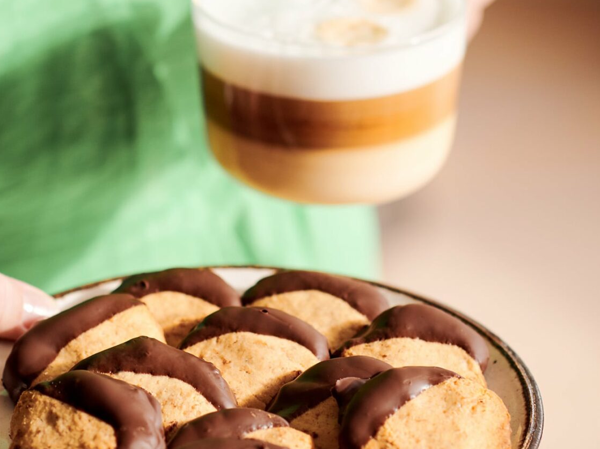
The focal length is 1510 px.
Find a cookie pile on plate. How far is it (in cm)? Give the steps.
Location: (246, 404)
Endpoints: (15, 412), (497, 399)
Apparent span = sqrt((497 - 15)**2 + (412 - 399)**2) = 482 px
Real span ~ 15.8 cm
Depth = focal length * real span / apparent span = 1510 * 15.8 / 482 = 49.5 cm
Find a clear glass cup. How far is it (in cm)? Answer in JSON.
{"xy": [329, 69], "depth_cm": 61.8}
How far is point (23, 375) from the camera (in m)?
0.514
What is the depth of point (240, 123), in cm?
65.1
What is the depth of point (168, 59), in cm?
68.9
